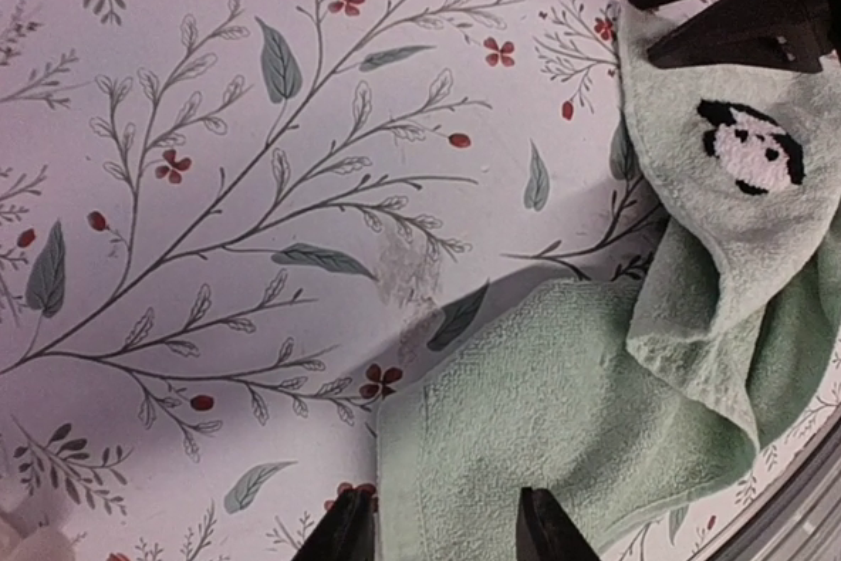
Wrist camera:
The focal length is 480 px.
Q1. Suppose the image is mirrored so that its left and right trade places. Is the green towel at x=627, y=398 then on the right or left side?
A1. Left.

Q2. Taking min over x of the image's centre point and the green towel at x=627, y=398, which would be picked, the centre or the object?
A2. The centre.

